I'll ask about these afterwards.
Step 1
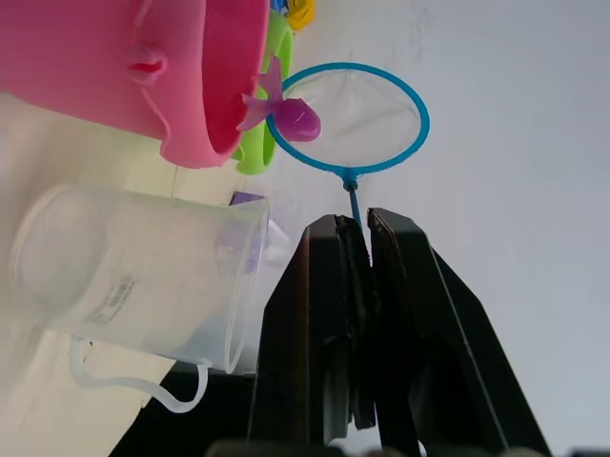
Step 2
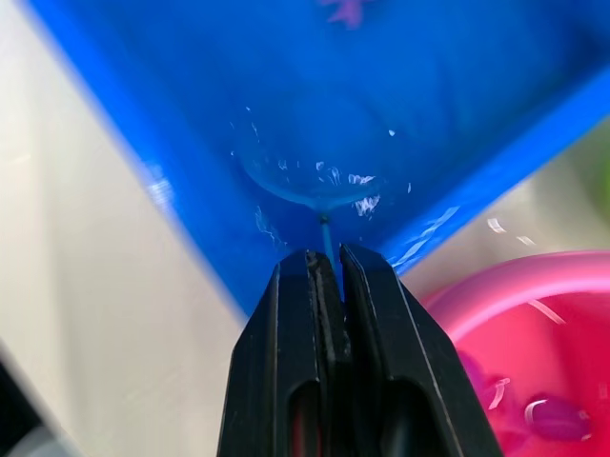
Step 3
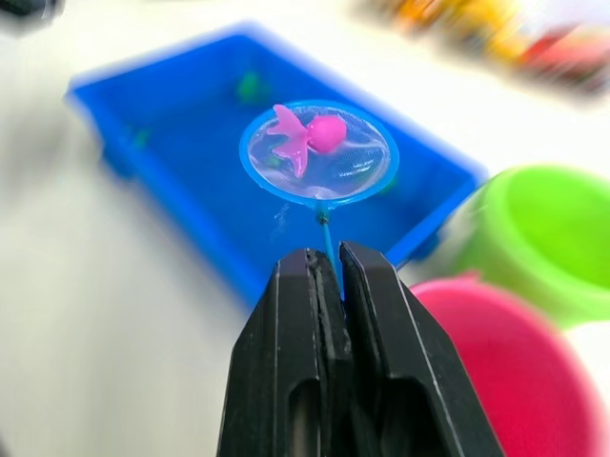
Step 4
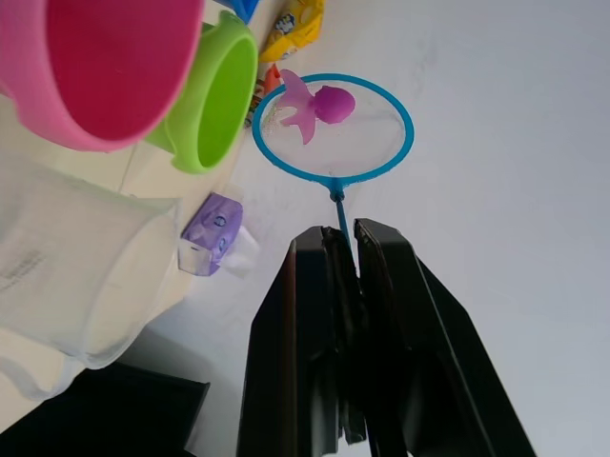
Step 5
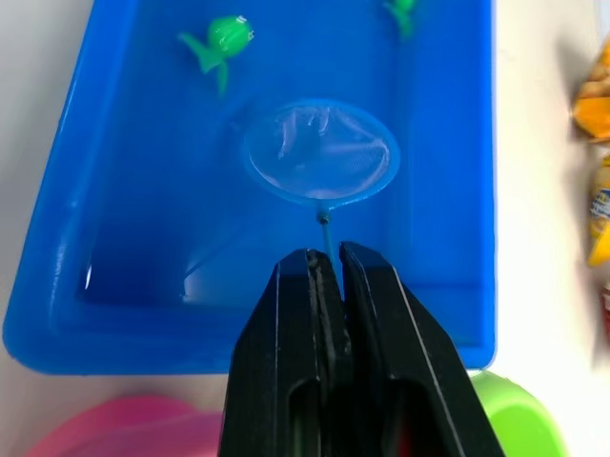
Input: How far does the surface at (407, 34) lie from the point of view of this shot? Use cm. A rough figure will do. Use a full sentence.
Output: The surface at (407, 34) sits 25 cm from the camera.
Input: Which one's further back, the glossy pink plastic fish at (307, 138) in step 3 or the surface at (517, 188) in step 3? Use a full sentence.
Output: Depth comparison of the glossy pink plastic fish at (307, 138) in step 3 and the surface at (517, 188) in step 3: the farther is the surface at (517, 188) in step 3.
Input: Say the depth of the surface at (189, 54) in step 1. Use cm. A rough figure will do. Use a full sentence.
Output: The estimated depth of the surface at (189, 54) in step 1 from the camera is 10 cm.
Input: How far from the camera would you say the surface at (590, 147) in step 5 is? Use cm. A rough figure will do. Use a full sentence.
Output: The camera depth at the surface at (590, 147) in step 5 is 39 cm.
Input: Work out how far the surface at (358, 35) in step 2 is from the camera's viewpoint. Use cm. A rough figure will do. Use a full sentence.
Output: From the look of it, the surface at (358, 35) in step 2 is 17 cm from the camera.
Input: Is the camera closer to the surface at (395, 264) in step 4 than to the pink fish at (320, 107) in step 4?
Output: Yes
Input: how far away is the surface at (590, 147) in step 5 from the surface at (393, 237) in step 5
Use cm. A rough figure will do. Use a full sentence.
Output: The real-world distance between the surface at (393, 237) in step 5 and the surface at (590, 147) in step 5 is approximately 32 cm.
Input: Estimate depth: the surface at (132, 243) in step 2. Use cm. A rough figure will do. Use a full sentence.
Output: The camera depth at the surface at (132, 243) in step 2 is 17 cm.
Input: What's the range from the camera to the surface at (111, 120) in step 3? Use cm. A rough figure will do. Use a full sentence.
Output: The surface at (111, 120) in step 3 appears at a camera distance of 29 cm.
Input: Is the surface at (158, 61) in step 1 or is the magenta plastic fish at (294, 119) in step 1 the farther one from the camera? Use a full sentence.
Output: Comparing how far the surface at (158, 61) in step 1 and the magenta plastic fish at (294, 119) in step 1 are from the camera, the farther is the magenta plastic fish at (294, 119) in step 1.
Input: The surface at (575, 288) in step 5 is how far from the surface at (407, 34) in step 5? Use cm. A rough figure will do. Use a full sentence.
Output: Measured point to point, the surface at (407, 34) in step 5 and the surface at (575, 288) in step 5 are 27 cm apart.
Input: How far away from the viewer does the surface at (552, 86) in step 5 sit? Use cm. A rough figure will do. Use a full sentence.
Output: The range from the camera to the surface at (552, 86) in step 5 is 38 cm.
